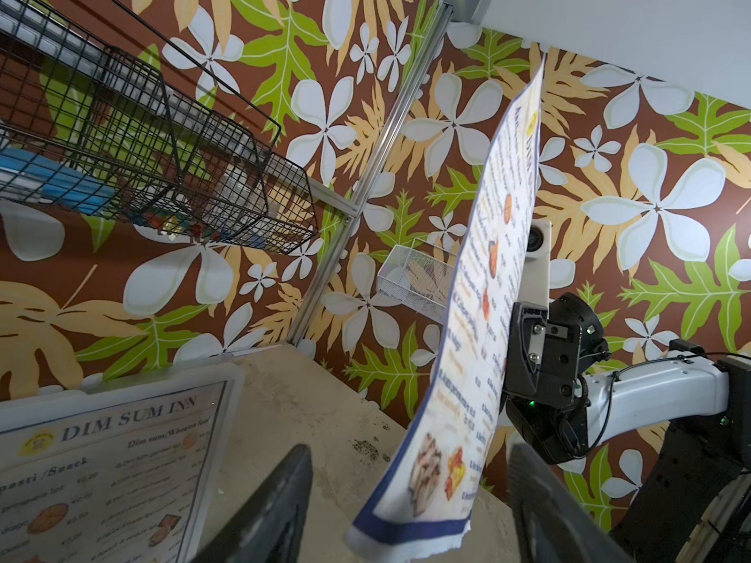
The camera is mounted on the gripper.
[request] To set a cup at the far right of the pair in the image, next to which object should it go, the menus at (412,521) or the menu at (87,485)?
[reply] The menus
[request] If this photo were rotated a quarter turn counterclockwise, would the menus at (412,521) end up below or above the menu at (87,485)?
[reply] Above
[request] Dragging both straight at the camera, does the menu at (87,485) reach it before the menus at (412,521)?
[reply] No
